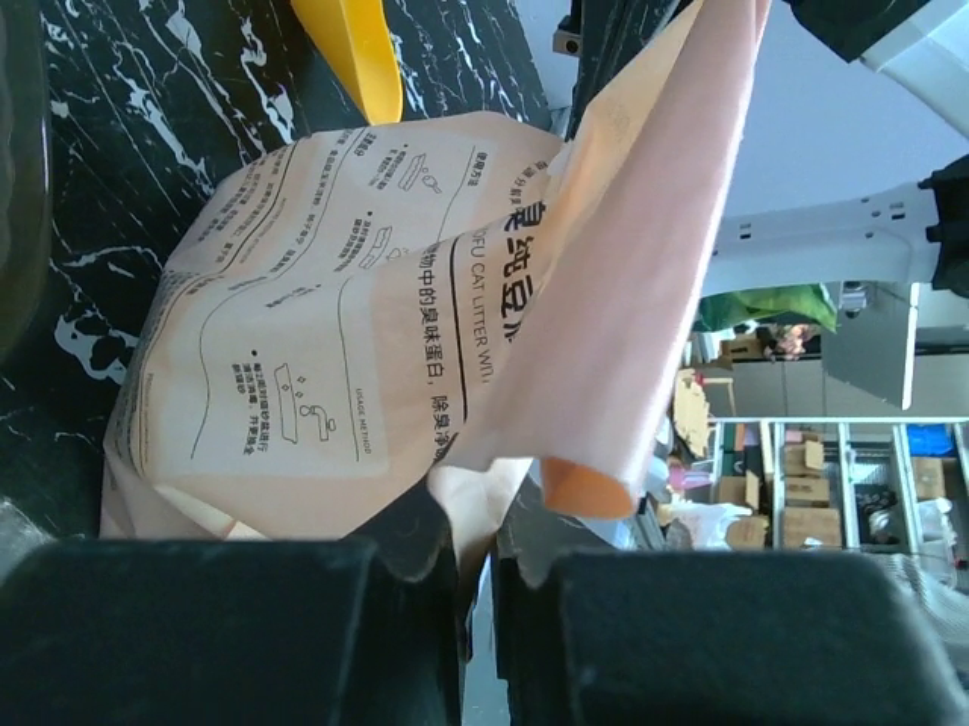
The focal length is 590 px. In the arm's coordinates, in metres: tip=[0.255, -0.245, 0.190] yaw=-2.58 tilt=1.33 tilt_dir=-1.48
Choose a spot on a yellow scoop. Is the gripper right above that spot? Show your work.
Yellow scoop: pixel (348, 31)
Going straight down, the gripper lands at: (227, 448)
Gap right in the picture ≈ 0.068 m
Gap up in the picture ≈ 0.218 m
Picture right, in the arm's axes = (cos(yaw), sin(yaw)) = (cos(-2.58), sin(-2.58)) = (-0.846, -0.533)
Picture up, in the arm's axes = (-sin(yaw), cos(yaw)) = (0.533, -0.846)
Move = gap right × picture right + gap up × picture up = 0.068 × (-0.846, -0.533) + 0.218 × (0.533, -0.846) = (0.059, -0.221) m
New position = tip + move = (0.255, -0.245) + (0.059, -0.221) = (0.314, -0.466) m
Length of the move = √(0.059² + (-0.221)²) = 0.229 m
Lined up (within 0.02 m)? 0.229 ≥ 0.02, so no
